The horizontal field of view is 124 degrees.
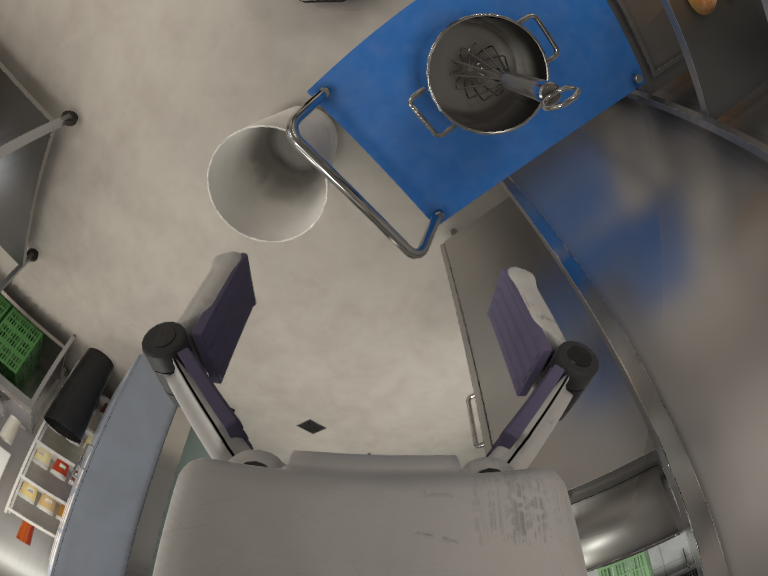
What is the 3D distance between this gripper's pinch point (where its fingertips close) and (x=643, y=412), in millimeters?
590

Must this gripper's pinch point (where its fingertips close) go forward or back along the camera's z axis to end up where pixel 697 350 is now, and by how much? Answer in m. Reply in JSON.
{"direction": "forward", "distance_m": 0.272}

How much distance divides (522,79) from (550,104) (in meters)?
0.068

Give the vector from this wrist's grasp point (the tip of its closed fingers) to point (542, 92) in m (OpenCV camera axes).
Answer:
(0.177, -0.212, 0.183)

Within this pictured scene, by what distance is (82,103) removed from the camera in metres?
1.234

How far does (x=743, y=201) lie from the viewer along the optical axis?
440 mm

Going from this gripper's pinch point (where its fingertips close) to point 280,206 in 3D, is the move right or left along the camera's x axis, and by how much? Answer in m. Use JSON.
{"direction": "left", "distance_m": 0.399}

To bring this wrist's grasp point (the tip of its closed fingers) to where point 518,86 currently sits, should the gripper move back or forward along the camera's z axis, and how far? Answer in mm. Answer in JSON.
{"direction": "forward", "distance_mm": 239}

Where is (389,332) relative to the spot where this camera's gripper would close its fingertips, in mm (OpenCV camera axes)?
(39, 287, 2119)

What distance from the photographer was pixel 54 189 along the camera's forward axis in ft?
4.981

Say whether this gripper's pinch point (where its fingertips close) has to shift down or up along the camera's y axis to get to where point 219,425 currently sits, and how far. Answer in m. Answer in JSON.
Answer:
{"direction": "down", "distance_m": 0.033}

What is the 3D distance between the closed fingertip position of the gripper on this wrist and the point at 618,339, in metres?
0.589

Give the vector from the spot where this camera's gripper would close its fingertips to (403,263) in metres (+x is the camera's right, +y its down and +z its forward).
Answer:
(0.110, -0.132, 1.790)

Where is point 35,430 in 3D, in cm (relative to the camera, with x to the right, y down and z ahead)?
(-344.3, 140.8, 206.4)

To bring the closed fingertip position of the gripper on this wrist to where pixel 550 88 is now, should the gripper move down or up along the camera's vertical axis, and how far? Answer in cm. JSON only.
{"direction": "up", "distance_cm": 21.7}

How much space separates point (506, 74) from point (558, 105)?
6.87 inches

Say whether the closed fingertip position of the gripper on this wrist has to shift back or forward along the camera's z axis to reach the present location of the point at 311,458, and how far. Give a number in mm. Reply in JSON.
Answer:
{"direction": "back", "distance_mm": 78}

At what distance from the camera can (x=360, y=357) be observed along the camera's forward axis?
2.407m

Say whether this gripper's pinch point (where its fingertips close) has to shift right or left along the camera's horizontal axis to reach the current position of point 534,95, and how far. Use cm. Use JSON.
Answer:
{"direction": "right", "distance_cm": 17.5}
